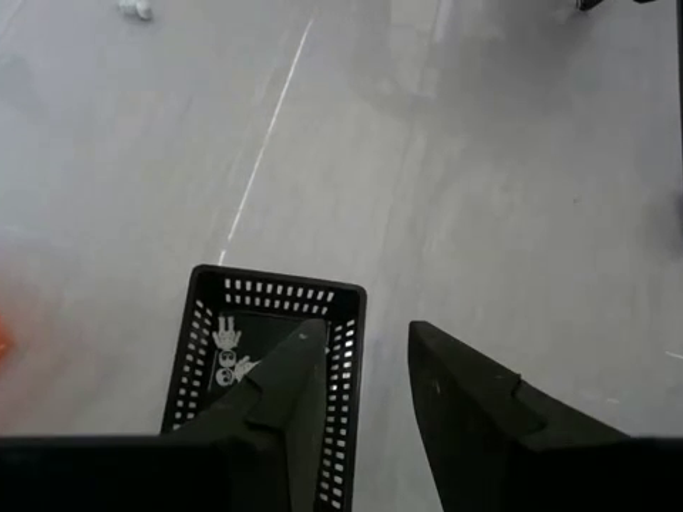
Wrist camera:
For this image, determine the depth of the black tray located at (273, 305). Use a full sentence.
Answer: The black tray located at (273, 305) appears at a camera distance of 33 cm.
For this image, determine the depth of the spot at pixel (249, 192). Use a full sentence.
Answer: The spot at pixel (249, 192) appears at a camera distance of 37 cm.
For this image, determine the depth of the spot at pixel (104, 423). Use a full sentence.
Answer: The spot at pixel (104, 423) appears at a camera distance of 30 cm.
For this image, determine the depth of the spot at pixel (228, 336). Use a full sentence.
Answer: The spot at pixel (228, 336) appears at a camera distance of 32 cm.
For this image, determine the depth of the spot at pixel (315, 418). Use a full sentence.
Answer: The spot at pixel (315, 418) appears at a camera distance of 8 cm.
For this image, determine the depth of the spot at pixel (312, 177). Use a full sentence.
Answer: The spot at pixel (312, 177) appears at a camera distance of 38 cm.
